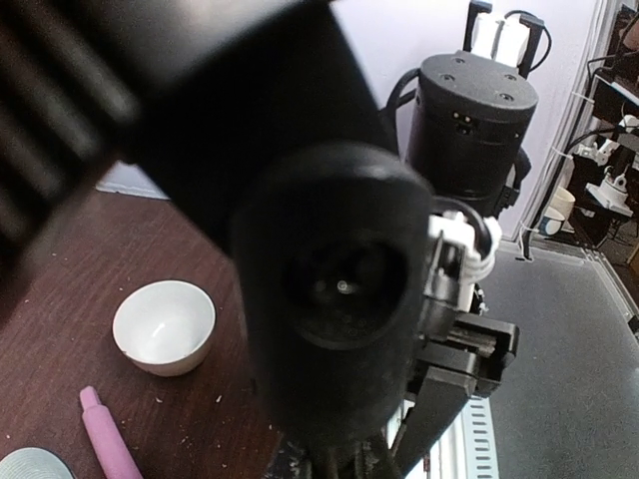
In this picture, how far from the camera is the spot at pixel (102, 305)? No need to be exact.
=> about 40 cm
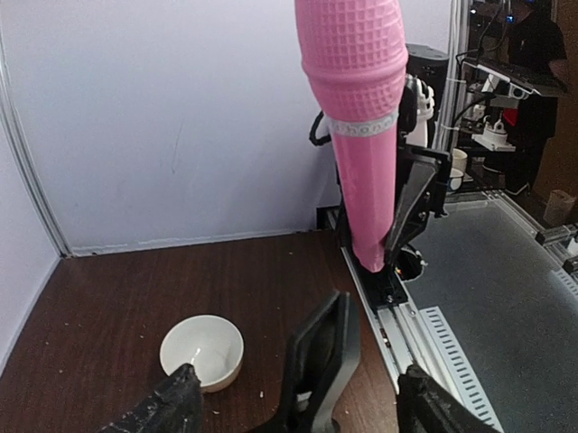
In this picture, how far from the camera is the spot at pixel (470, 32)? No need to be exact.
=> about 50 cm
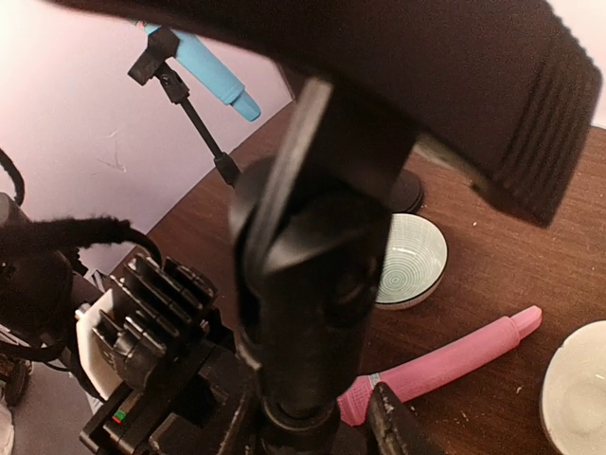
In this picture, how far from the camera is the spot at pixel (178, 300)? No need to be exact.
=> about 8 cm
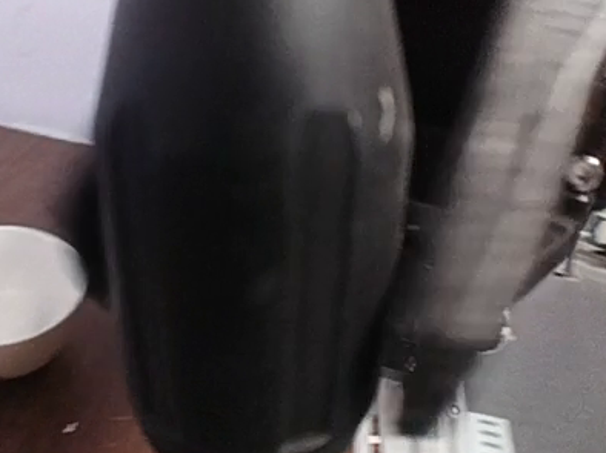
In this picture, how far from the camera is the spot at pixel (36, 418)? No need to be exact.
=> about 28 cm
